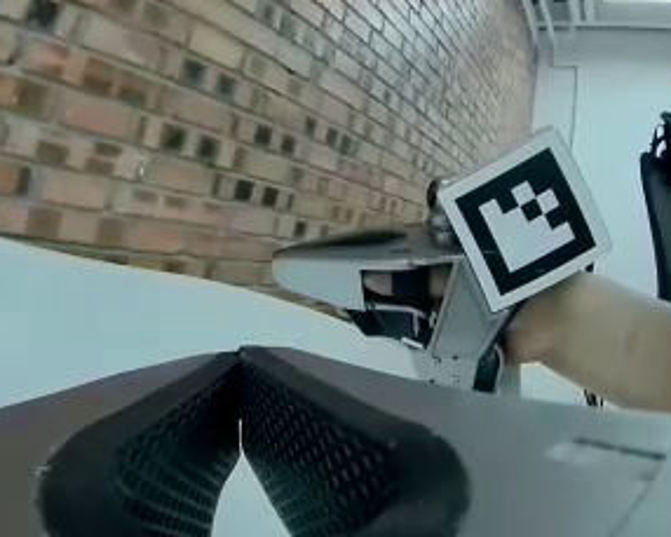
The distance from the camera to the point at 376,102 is 929 mm.
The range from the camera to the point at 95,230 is 462 mm.
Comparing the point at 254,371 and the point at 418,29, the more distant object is the point at 418,29.
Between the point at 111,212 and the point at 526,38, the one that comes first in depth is the point at 111,212.
